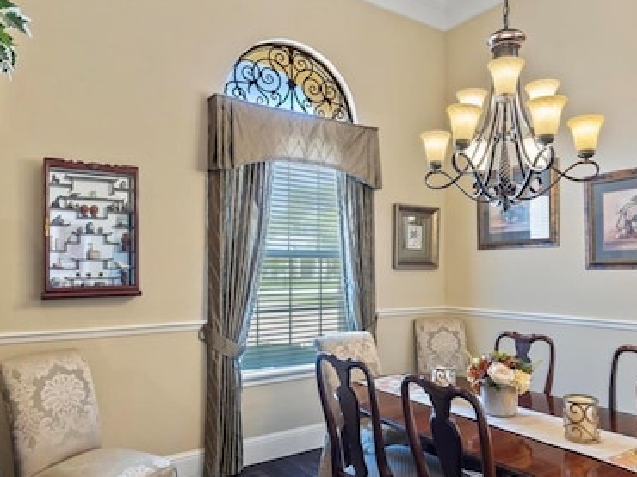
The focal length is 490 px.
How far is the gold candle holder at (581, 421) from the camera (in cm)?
192.9
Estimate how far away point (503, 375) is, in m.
2.24
